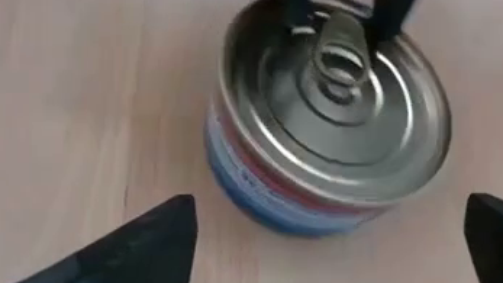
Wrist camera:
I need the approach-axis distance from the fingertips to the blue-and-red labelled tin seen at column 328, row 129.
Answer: 0.048 m
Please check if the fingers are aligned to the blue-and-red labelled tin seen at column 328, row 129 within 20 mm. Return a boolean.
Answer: true
